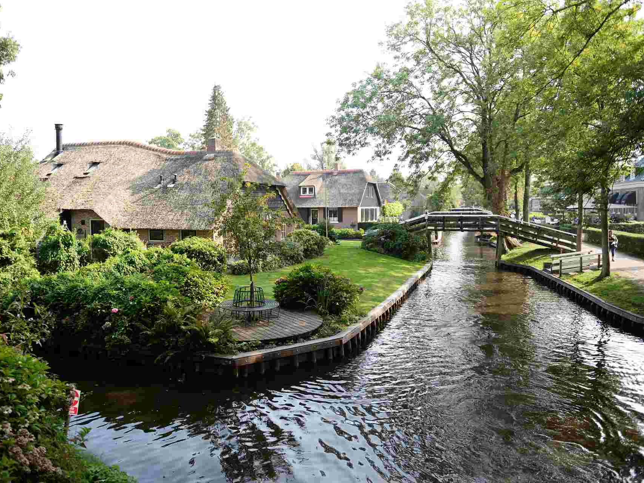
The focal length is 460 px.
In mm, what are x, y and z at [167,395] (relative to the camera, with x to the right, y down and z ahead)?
(-3562, 3531, 10589)

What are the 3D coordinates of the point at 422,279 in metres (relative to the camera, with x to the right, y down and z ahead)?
(5.57, 2.11, 25.99)

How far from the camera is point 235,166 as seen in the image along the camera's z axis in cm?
3045

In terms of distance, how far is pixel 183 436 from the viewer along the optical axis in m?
8.84

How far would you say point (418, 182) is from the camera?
3669 cm

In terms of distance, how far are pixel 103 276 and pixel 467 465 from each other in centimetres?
1249

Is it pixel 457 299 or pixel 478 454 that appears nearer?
pixel 478 454

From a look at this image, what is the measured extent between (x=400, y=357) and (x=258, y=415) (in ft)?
16.9

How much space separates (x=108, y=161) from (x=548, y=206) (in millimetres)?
35541

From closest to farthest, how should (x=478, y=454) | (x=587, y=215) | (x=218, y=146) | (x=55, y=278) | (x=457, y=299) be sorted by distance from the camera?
(x=478, y=454) → (x=55, y=278) → (x=457, y=299) → (x=218, y=146) → (x=587, y=215)

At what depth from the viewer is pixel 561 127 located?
1899cm

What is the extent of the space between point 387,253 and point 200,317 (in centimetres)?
2069

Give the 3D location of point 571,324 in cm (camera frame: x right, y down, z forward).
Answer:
(889, 297, 1678)

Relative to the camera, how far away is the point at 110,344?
12.0 meters

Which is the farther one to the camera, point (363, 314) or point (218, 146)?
point (218, 146)

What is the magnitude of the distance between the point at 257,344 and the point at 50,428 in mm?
7053

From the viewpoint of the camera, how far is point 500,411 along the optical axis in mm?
9780

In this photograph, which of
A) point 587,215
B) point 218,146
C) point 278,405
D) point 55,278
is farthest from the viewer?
point 587,215

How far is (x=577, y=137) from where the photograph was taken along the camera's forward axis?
18988 mm

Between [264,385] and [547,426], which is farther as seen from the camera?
[264,385]

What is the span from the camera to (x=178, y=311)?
11627 mm

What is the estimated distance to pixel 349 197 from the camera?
53.7 m

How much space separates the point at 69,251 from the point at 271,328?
9239 mm
